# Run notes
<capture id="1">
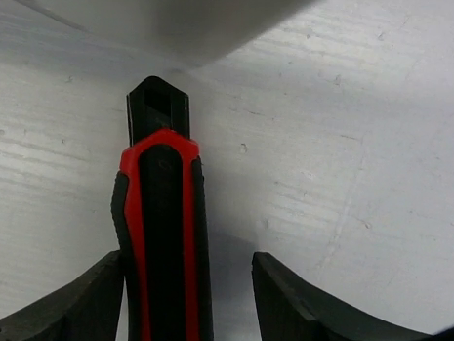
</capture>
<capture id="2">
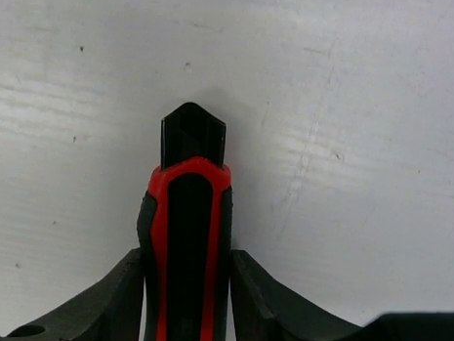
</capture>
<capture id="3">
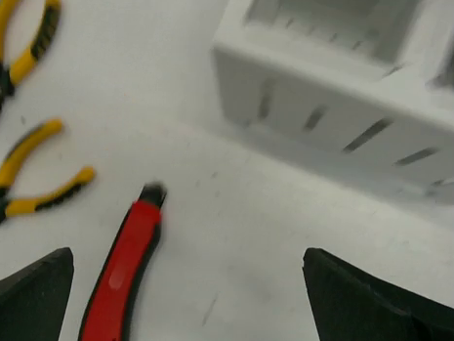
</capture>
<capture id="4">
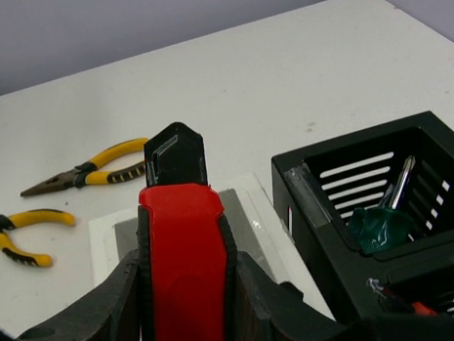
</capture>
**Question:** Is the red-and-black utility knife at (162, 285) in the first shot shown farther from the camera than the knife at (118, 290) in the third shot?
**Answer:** Nope

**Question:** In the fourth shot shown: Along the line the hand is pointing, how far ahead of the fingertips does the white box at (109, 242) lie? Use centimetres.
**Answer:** 4.5 cm

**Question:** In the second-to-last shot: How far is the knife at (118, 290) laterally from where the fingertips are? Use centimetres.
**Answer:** Left by 5.0 cm

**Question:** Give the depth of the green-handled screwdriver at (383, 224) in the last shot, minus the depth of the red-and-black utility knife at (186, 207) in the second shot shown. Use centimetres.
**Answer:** 11.1 cm

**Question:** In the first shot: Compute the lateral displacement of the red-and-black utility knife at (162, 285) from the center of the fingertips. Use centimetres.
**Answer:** Left by 0.8 cm

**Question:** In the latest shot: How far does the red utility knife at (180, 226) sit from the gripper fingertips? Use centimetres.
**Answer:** 3.0 cm

